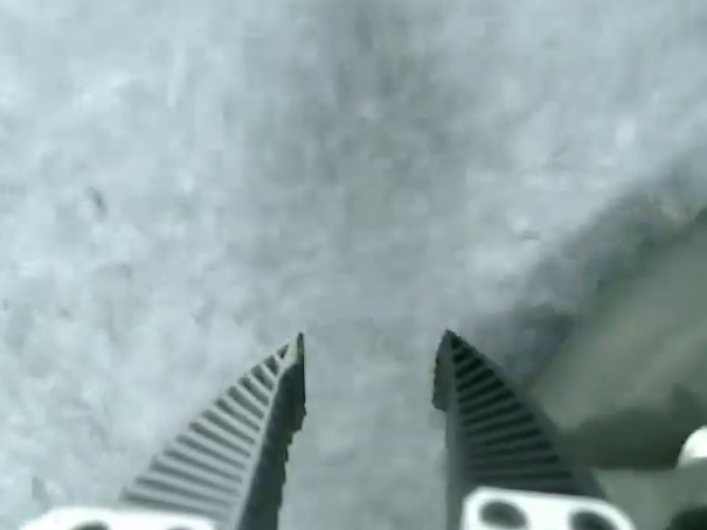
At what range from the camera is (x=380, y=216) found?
19.1cm

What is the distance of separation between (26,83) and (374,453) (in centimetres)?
18.1

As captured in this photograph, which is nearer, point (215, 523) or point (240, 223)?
point (215, 523)

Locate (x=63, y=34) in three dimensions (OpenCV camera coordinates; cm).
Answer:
(-10.1, -8.0, 18.3)

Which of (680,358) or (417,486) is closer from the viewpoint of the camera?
(680,358)

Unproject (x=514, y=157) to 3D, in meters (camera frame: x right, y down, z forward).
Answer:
(0.058, -0.039, 0.191)

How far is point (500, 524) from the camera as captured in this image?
2.92 inches

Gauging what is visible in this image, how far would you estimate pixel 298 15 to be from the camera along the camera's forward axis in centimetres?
18.5

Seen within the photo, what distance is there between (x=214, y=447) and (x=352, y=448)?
11.6 cm

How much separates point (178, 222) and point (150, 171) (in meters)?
0.02

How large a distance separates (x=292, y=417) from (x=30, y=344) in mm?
128

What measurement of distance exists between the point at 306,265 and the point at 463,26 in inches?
3.99

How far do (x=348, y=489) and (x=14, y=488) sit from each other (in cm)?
12.4

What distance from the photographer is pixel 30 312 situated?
0.19 m

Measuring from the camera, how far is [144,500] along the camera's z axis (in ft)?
0.26

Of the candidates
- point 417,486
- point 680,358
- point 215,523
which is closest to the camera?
point 215,523

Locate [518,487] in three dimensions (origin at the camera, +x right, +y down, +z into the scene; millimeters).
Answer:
(25, 34, 81)

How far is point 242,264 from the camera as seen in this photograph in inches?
7.47

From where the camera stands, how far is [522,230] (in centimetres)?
19.3

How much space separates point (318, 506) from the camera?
199mm

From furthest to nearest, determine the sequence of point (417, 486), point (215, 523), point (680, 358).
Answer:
1. point (417, 486)
2. point (680, 358)
3. point (215, 523)

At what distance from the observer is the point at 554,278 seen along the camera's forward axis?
0.637ft
